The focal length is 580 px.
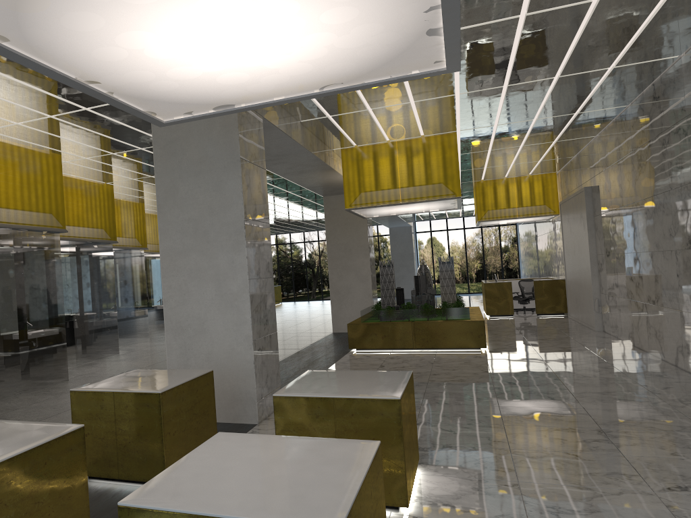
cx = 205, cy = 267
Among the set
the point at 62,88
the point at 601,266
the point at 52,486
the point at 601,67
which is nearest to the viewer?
the point at 52,486

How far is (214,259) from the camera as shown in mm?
9662

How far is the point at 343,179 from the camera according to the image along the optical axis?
1656 centimetres

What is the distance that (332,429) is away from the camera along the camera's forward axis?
581cm

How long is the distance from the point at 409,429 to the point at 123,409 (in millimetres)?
3212

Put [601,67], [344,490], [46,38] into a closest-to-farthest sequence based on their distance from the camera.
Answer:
1. [344,490]
2. [46,38]
3. [601,67]

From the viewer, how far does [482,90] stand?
11.8 metres

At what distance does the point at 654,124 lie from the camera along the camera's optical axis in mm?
12102

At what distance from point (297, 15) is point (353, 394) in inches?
144

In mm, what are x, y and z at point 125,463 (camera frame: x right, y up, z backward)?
(-959, -2309, -6805)

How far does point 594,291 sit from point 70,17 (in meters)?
19.6

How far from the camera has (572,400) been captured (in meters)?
9.63

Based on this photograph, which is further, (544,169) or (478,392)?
(544,169)

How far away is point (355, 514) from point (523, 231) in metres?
40.6

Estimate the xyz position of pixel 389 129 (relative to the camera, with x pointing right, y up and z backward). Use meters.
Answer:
(4.67, 3.50, -14.61)

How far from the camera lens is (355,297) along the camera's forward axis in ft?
72.9

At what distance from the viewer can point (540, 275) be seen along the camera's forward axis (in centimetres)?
3149

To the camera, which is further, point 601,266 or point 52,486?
point 601,266

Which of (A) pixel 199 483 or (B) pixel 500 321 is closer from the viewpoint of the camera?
(A) pixel 199 483

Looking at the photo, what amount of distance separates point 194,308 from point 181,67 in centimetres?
561

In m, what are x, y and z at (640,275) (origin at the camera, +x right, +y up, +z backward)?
(10.43, -0.19, -13.80)

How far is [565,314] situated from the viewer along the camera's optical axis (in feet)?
78.4

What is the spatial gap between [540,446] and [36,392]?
1028cm
